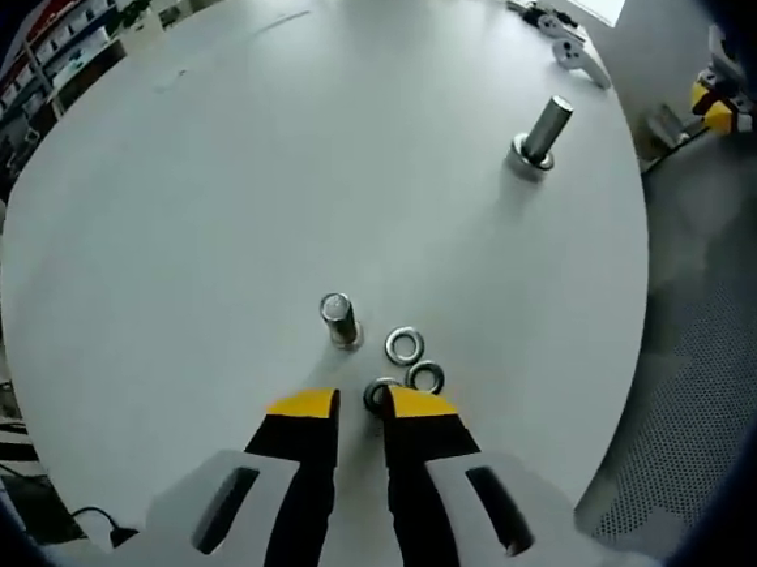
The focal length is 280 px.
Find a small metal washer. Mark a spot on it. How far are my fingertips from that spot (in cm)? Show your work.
Where the fingertips would meet: pixel (350, 372), depth ≈ 12.4 cm
Small metal washer: pixel (405, 333), depth ≈ 13.6 cm
Ahead = object depth - fingertip depth = 13.6 - 12.4 = 1.2 cm
Right of the fingertips ≈ 2.7 cm
Down from the fingertips ≈ -1.7 cm
Total distance = √(ahead² + right² + down²) = √(1.2² + 2.7² + (-1.7)²) = 3.4 cm
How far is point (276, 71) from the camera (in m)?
0.24
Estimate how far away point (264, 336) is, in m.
0.14
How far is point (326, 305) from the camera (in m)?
0.09
